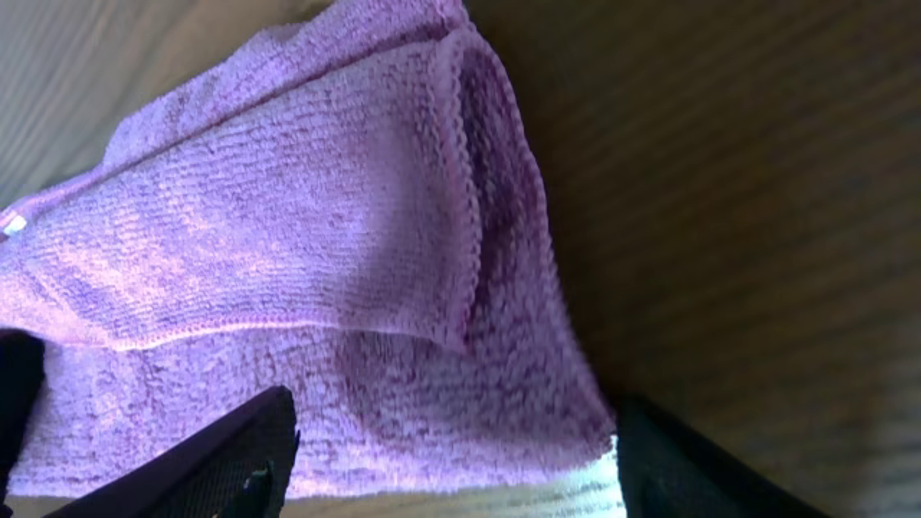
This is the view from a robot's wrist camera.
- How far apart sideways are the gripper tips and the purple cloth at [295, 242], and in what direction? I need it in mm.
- 39mm left
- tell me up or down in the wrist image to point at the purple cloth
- up
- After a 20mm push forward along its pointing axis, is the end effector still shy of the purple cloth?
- yes
